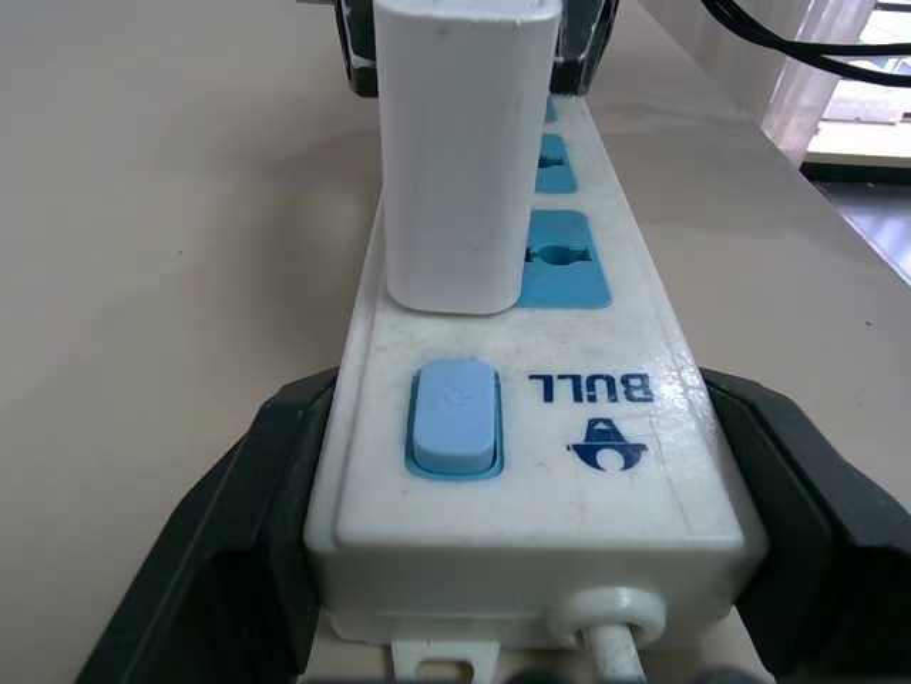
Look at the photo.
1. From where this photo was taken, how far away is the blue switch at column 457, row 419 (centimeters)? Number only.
8
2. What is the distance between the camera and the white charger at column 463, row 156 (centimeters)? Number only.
8
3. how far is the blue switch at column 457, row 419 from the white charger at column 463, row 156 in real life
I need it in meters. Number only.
0.04
